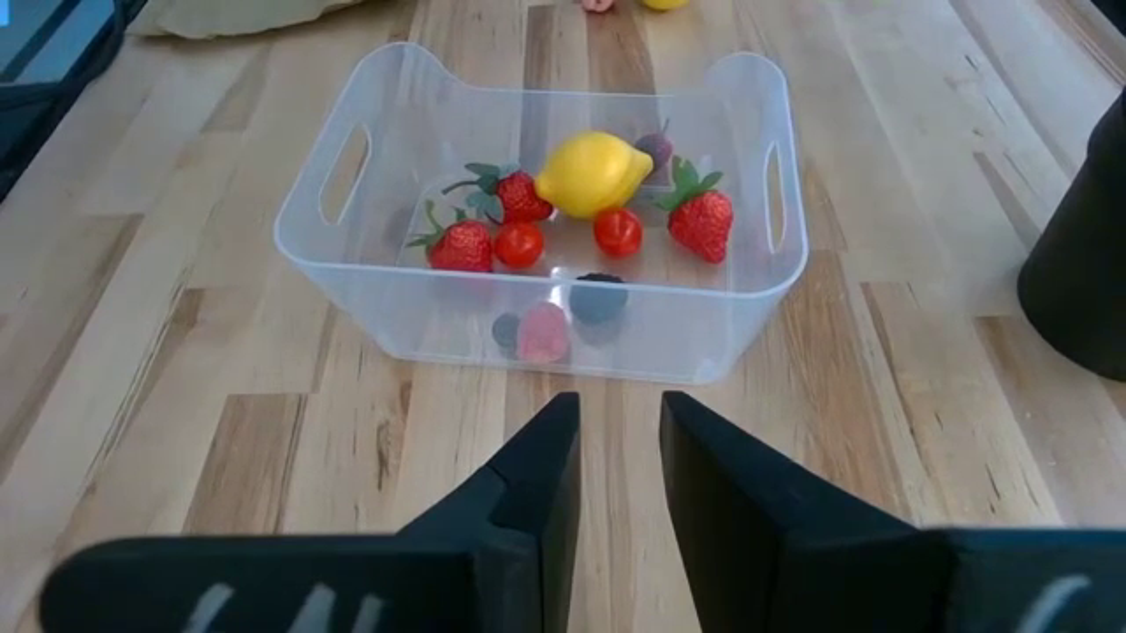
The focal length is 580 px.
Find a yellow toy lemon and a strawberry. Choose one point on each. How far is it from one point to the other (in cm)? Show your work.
Yellow toy lemon: at (595, 169), depth ≈ 27.6 cm
Strawberry: at (701, 218), depth ≈ 28.1 cm
Difference across the image ≈ 5.7 cm
Depth difference = 28.1 - 27.6 = 0.5 cm
Distance = √(difference across the image² + depth difference²) = √(5.7² + 0.5²) = 5.7 cm
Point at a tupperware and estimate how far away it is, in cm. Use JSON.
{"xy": [435, 123], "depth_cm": 33.3}
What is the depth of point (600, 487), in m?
0.239
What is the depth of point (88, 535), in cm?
23.3
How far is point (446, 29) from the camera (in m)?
0.425
